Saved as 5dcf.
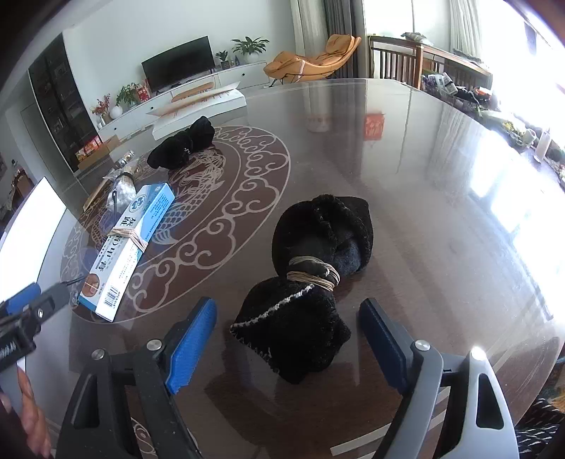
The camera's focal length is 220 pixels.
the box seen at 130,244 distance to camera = 6.2 inches
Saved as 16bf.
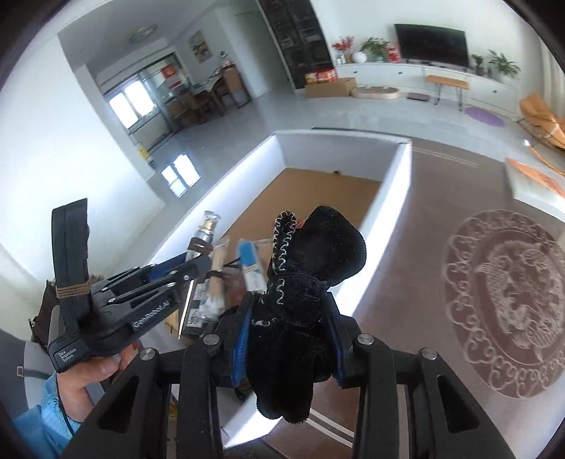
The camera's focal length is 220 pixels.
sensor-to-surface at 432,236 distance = 11.6 inches
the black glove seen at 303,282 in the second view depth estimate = 4.6 inches
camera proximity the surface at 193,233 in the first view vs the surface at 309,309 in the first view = the surface at 309,309 in the first view
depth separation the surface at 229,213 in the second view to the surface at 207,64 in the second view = 105.8 inches
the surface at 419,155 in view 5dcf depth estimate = 8.4 inches
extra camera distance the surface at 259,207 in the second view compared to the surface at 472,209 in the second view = 6.9 inches
